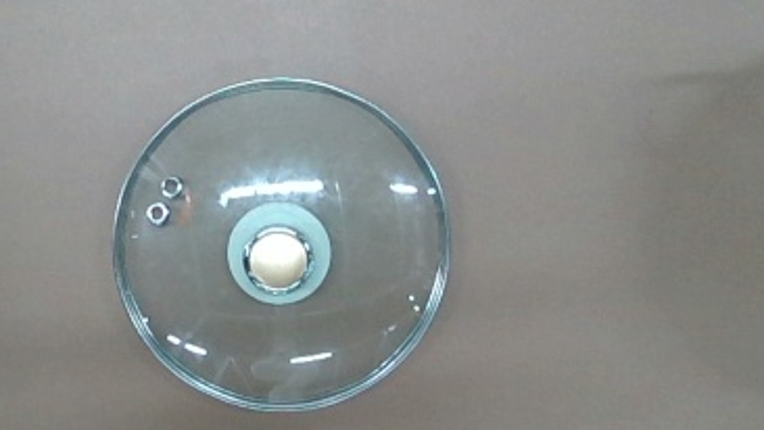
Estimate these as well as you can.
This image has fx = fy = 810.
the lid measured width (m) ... 0.237
